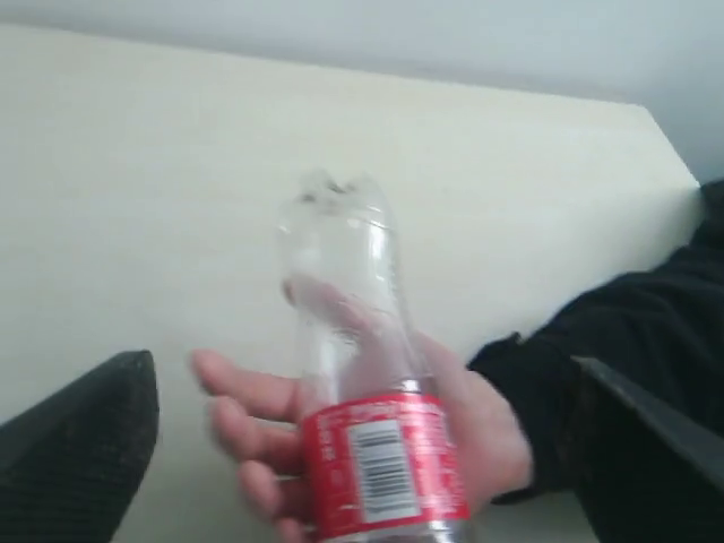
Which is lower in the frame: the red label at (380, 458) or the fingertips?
the red label at (380, 458)
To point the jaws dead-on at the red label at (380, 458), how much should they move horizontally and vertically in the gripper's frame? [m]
right 0.006 m and down 0.066 m
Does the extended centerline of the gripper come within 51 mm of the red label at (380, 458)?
no
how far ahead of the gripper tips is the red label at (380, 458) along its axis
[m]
0.056 m
